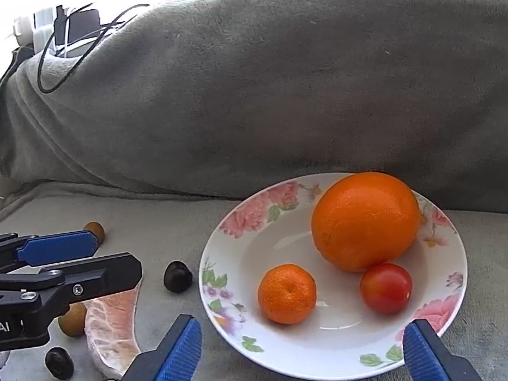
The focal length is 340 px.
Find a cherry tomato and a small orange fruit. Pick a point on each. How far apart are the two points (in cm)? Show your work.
Cherry tomato: at (386, 285), depth ≈ 19.6 cm
Small orange fruit: at (286, 290), depth ≈ 19.7 cm
Gap across the image ≈ 6.0 cm
Depth gap = 19.7 - 19.6 = 0.1 cm
Distance = √(gap across the image² + depth gap²) = √(6.0² + 0.1²) = 6.0 cm
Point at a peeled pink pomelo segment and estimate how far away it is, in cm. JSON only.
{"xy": [111, 339], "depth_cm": 19.9}
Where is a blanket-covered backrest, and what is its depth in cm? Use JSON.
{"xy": [502, 100], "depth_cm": 19.8}
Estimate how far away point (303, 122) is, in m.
0.257
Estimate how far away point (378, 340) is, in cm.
18.2
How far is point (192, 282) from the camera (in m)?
0.253
